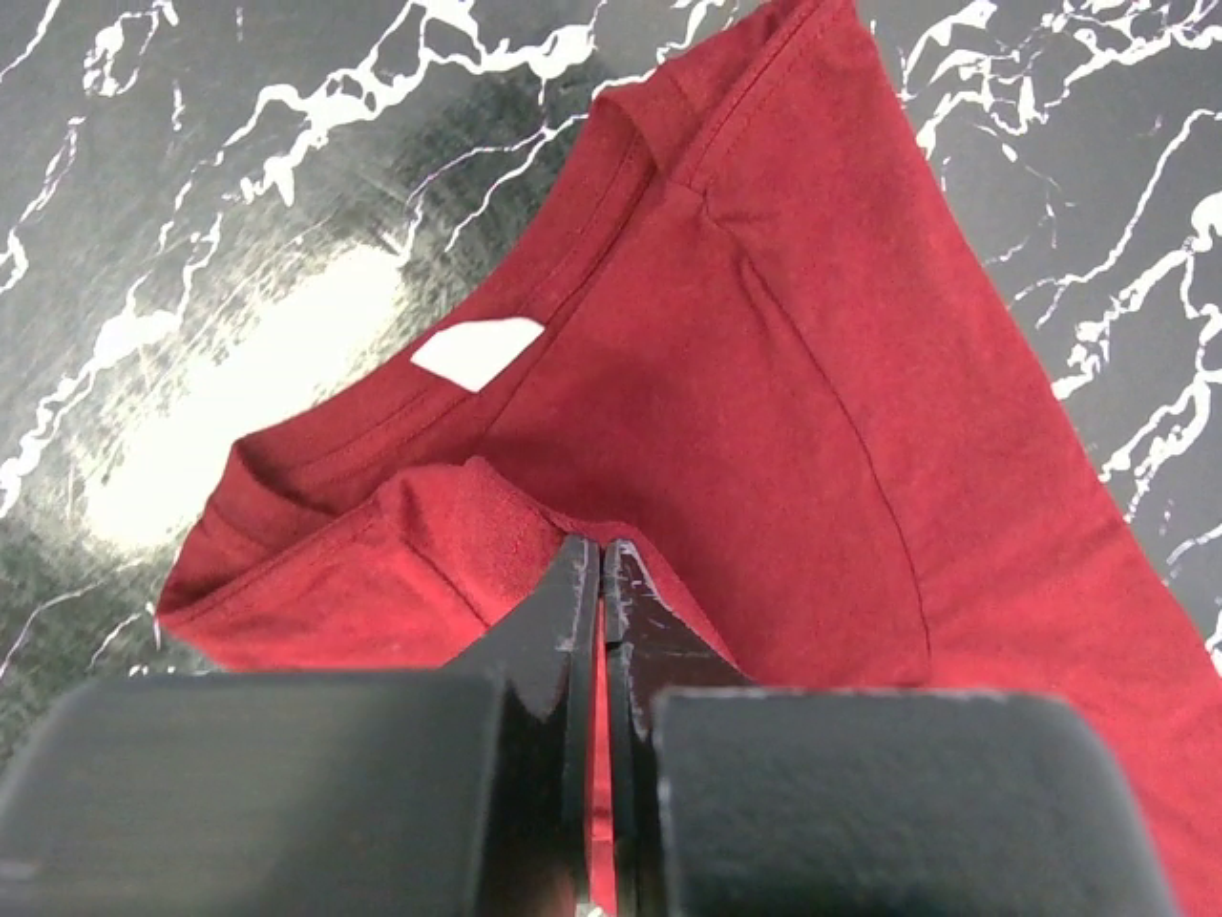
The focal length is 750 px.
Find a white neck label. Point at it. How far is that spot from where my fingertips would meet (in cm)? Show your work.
Where the fingertips would meet: at (604, 562), depth ≈ 14.9 cm
White neck label: at (480, 352), depth ≈ 24.3 cm
Ahead = object depth - fingertip depth = 24.3 - 14.9 = 9.4 cm
Right of the fingertips ≈ -4.2 cm
Down from the fingertips ≈ -5.6 cm
Distance = sqrt(ahead^2 + right^2 + down^2) = sqrt(9.4^2 + (-4.2)^2 + (-5.6)^2) = 11.7 cm
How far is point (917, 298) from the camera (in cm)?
25.5
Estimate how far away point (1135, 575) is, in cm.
28.7
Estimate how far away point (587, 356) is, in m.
0.25
